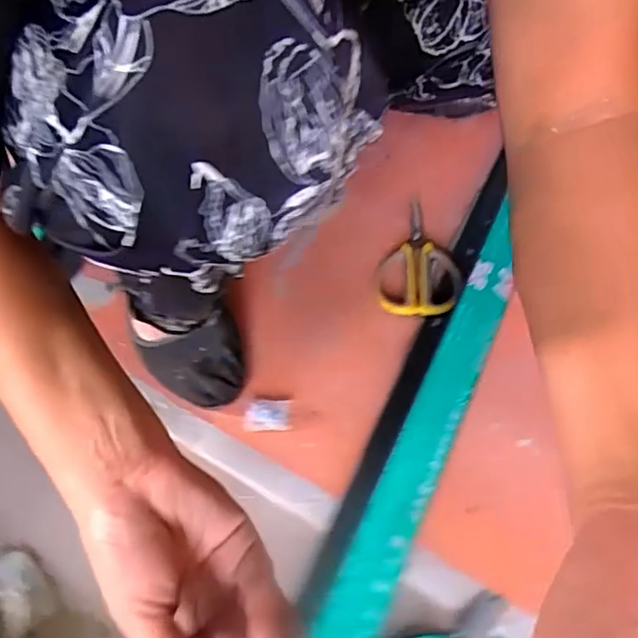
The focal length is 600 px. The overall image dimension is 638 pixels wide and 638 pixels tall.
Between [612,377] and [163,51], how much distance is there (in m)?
0.22

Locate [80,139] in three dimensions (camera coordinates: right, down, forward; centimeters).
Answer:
(-8.2, -6.1, 20.6)

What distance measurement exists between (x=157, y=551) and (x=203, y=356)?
0.970ft

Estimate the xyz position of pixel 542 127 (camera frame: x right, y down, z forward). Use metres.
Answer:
(0.118, -0.102, 0.318)

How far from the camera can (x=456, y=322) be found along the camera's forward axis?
566mm

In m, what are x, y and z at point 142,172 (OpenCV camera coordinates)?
(-0.061, -0.050, 0.207)

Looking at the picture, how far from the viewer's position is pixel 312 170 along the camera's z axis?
0.711ft

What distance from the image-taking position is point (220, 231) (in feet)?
0.73

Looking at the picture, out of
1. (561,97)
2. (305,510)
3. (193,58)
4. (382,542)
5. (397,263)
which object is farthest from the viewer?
(397,263)

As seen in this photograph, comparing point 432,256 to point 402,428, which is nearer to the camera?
point 402,428

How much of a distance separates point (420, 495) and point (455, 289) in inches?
9.03

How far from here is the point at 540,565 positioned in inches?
20.02

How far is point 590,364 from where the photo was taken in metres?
0.27

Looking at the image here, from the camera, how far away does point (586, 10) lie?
11.17 inches

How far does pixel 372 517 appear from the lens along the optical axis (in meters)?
0.49

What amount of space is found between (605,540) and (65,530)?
1.592 feet

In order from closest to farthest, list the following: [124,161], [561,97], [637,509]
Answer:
[124,161] → [637,509] → [561,97]

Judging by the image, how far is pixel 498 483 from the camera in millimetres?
572

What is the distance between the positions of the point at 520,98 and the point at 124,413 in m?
0.27

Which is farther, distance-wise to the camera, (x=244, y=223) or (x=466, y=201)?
(x=466, y=201)

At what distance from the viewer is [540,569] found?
0.51m

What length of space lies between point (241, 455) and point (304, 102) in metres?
0.43

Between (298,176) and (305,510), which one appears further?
(305,510)
